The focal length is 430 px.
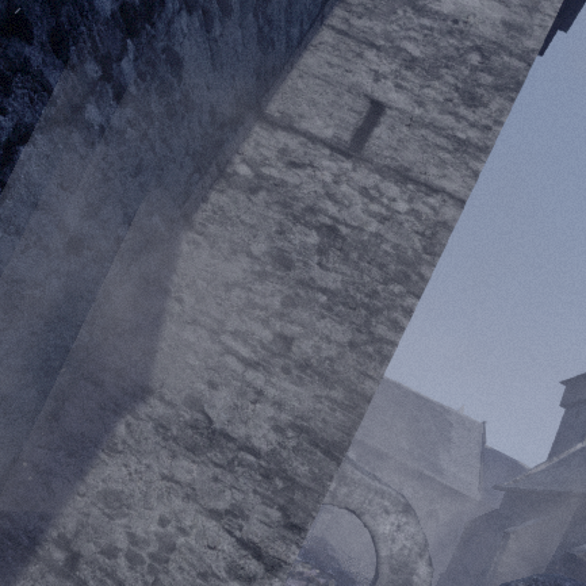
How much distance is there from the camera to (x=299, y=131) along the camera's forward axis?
5137 millimetres

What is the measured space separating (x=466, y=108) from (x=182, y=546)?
17.9 ft

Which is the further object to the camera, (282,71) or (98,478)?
(282,71)

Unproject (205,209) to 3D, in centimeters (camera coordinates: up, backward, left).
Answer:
(85, -478, 92)

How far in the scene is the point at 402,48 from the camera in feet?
18.3

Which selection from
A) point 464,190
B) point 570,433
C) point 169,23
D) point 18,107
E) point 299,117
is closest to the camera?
point 18,107

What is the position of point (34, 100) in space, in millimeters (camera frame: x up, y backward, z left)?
(1058, -2659, 1446)

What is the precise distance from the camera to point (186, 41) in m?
3.62

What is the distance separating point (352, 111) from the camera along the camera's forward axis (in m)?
5.23

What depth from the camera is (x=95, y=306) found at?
387cm

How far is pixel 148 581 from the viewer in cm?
339

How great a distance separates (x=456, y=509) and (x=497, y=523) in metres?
8.56

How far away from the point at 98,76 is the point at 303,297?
237cm

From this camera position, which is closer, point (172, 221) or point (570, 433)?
point (172, 221)

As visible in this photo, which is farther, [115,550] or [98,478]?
[98,478]

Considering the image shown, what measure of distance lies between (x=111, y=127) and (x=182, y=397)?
2250mm

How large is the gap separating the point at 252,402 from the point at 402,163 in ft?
10.1

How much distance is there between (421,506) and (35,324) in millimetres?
29880

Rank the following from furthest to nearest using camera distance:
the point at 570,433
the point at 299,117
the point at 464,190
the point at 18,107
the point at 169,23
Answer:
the point at 570,433 > the point at 299,117 > the point at 464,190 > the point at 169,23 > the point at 18,107

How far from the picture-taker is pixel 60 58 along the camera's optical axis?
271 centimetres

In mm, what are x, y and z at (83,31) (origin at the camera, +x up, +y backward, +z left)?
(1491, -2776, 1208)

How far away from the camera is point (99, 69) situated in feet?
9.78

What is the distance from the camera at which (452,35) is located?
5.64 metres
